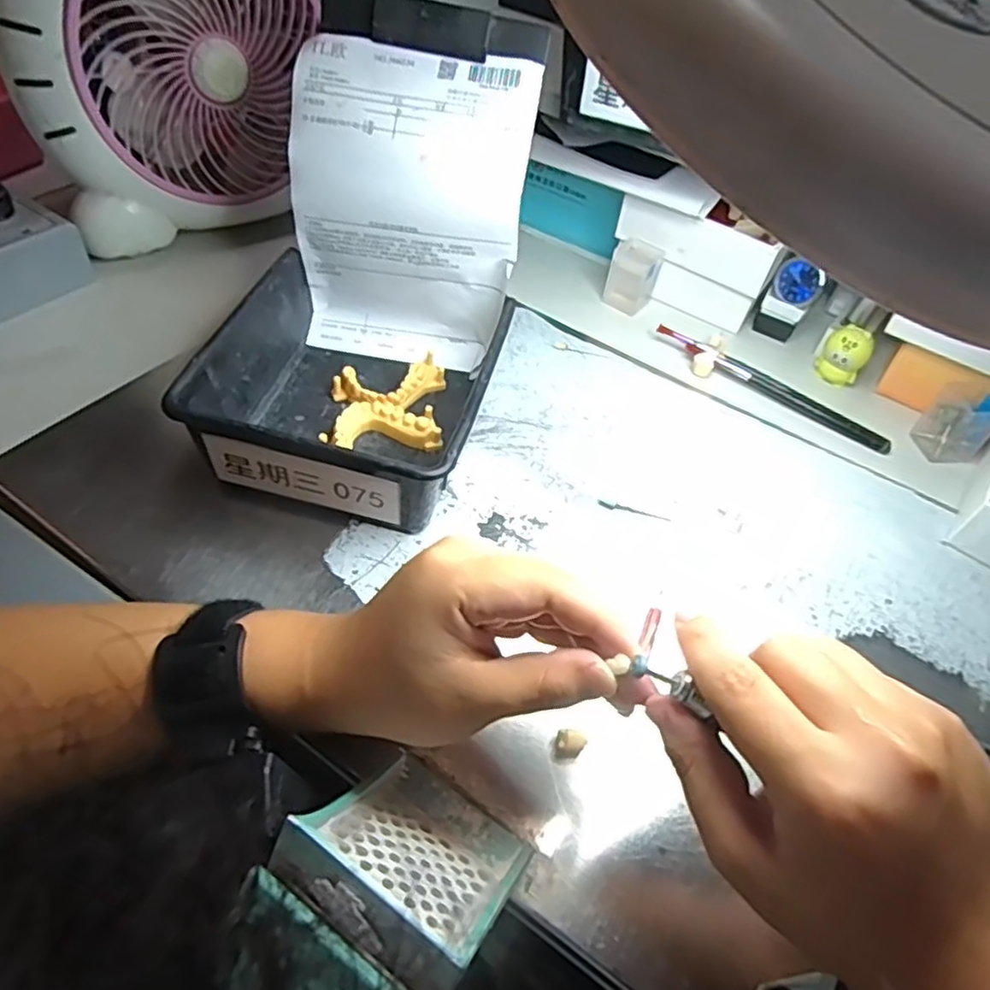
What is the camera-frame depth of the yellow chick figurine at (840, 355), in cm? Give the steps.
Edges: (860, 327), (827, 383)
True span across the line of sight ~ 5.1 cm
Apparent span = sqrt((860 - 827)**2 + (383 - 327)**2) = 65 px
Focal length ~ 680 px
Depth = focal length * true span / apparent span = 680 * 5.1 / 65 = 53.4 cm
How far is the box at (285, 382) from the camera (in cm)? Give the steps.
Edges: (186, 364), (466, 440)
True span across the line of sight ~ 18.5 cm
Apparent span = sqrt((466 - 186)**2 + (440 - 364)**2) = 290 px
Depth = focal length * true span / apparent span = 680 * 18.5 / 290 = 43.4 cm
